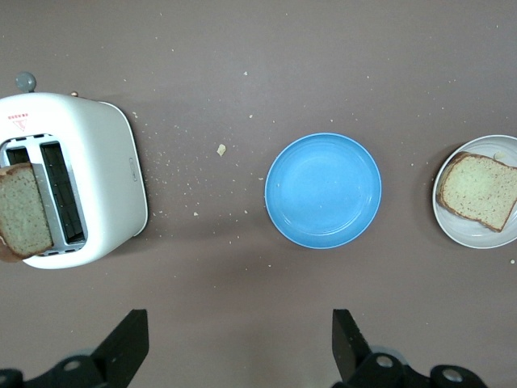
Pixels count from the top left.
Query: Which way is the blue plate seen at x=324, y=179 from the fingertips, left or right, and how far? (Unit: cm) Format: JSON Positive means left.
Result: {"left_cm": -12.0}
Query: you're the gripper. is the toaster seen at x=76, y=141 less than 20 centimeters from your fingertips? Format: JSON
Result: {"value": false}
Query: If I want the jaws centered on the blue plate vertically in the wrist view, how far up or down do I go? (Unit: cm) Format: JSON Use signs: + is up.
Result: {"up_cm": 5.9}
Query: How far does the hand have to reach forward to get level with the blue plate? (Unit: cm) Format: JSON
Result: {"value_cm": 38.8}
